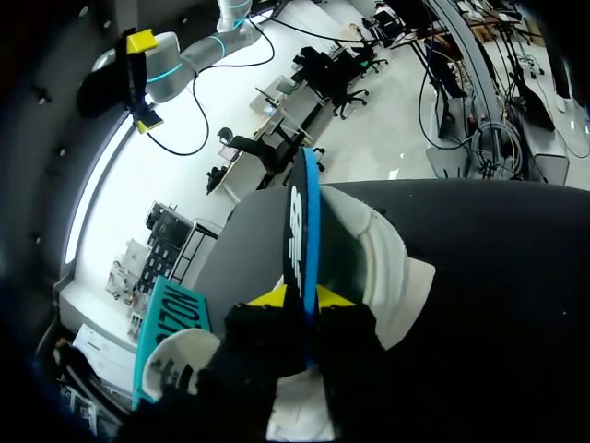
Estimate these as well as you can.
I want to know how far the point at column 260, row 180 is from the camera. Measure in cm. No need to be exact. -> The point at column 260, row 180 sits about 326 cm away.
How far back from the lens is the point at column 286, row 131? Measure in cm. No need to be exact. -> I'd estimate 275 cm.
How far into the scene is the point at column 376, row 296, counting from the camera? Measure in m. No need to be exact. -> 0.10 m, roughly.
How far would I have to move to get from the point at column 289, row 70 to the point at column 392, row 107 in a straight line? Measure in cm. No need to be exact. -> My estimate is 258 cm.
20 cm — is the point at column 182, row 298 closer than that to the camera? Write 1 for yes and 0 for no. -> 0
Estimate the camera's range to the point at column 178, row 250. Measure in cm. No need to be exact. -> Roughly 235 cm from the viewpoint.
